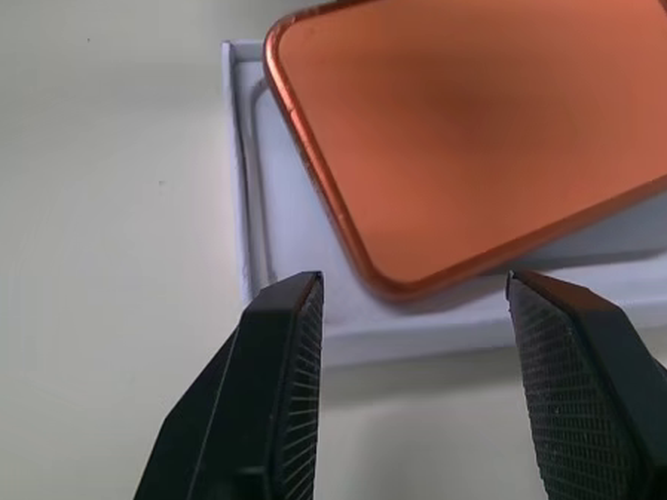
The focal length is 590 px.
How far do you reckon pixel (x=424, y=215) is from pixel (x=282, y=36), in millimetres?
About 57 millimetres.

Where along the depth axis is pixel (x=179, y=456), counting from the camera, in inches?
About 2.4 inches.

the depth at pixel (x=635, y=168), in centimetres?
About 14.9 centimetres.

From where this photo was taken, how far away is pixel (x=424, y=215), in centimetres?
About 13.6 centimetres.

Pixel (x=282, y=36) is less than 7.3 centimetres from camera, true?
Nope.

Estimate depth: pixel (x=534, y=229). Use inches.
About 5.4 inches.

